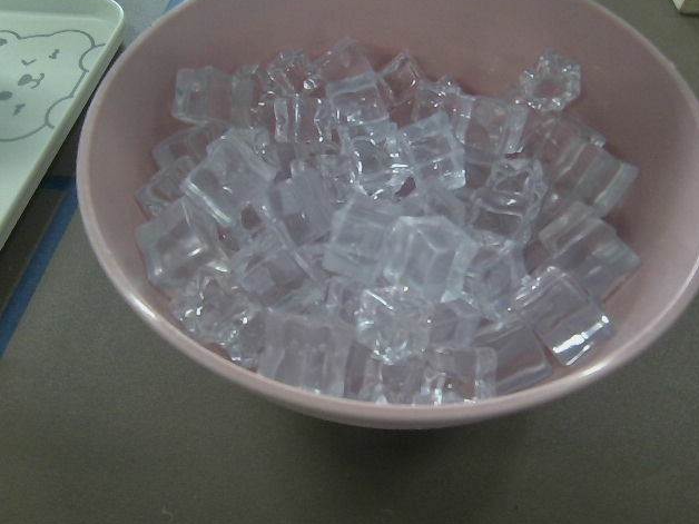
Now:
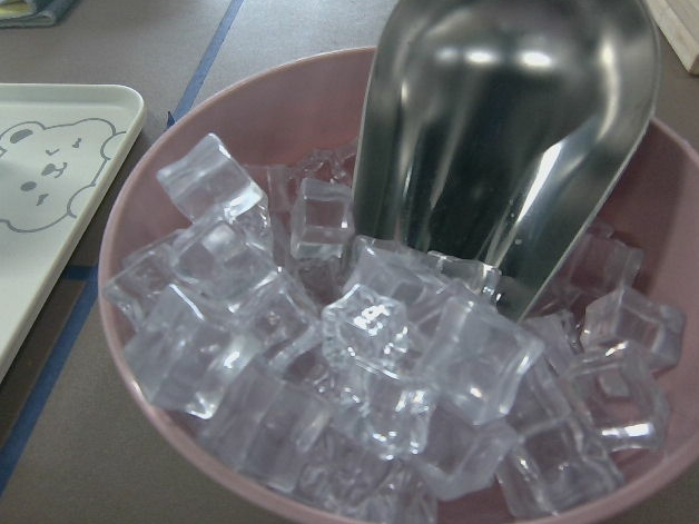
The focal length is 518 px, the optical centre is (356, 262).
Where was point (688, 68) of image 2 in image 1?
[678, 6]
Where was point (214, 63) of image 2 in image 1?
out of view
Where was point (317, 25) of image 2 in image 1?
out of view
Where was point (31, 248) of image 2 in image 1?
[9, 157]
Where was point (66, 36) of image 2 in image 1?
out of view
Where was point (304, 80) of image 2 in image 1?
out of view
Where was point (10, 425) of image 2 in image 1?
out of view
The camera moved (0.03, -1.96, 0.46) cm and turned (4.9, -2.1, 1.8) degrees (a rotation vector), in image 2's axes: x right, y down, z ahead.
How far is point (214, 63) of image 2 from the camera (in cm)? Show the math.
Same point in image 1: out of view, so can't triangulate
Estimated depth ≈ 40.2 cm
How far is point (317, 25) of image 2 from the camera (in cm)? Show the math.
Same point in image 1: out of view, so can't triangulate
Estimated depth ≈ 42.9 cm
